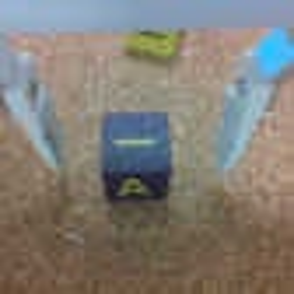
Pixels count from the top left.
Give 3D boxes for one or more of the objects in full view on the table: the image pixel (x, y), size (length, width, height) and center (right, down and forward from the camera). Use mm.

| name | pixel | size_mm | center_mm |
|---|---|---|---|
| dark purple cube | [134, 145] | [36, 33, 37] | [-6, 7, 200] |

